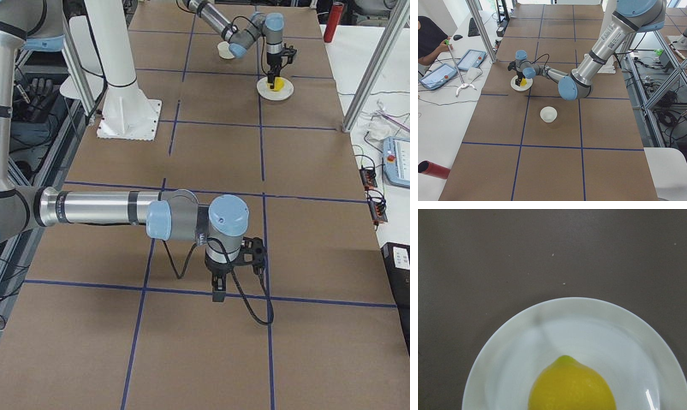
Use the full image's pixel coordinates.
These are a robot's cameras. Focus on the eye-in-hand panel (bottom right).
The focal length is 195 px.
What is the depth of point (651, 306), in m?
0.196
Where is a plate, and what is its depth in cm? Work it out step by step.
Pixel: (502, 347)
Endpoints: (479, 353), (672, 353)
Size in pixels = 672 - 479 = 193 px
Real size ≈ 17.2 cm
Distance = focal length · real size / size in pixels = 195 · 17.2 / 193 = 17.4 cm
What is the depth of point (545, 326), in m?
0.183
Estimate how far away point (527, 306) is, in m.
0.195
